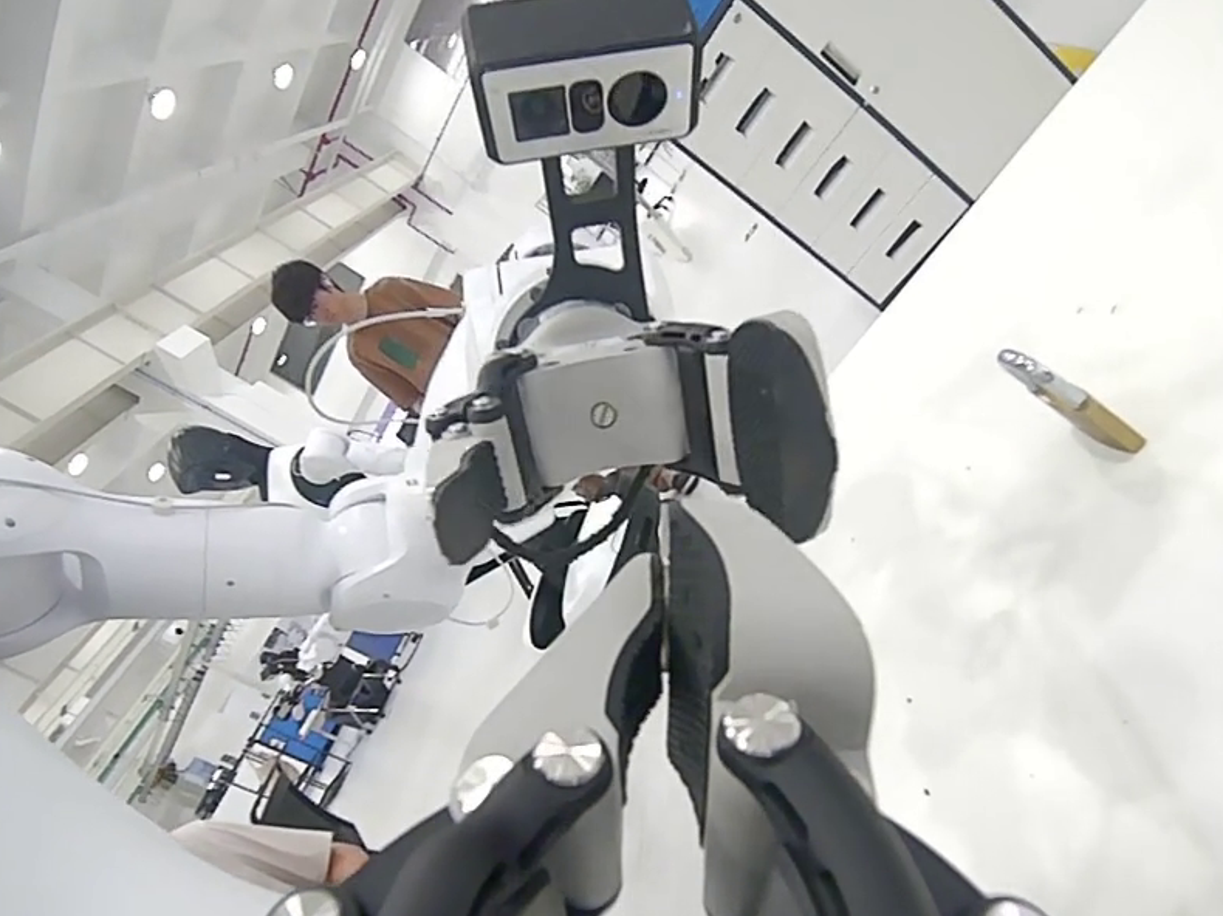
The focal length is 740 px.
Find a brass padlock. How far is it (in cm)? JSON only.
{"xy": [1076, 403], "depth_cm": 29.8}
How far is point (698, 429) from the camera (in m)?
0.230
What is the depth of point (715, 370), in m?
0.217
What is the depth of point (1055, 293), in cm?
40.0
